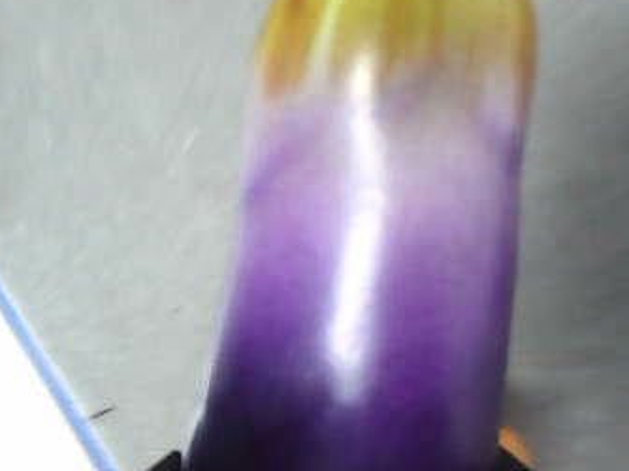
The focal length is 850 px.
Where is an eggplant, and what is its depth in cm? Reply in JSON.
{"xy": [371, 294], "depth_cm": 9.0}
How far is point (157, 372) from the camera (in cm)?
29.5
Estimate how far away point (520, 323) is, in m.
0.29
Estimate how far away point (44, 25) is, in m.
0.27
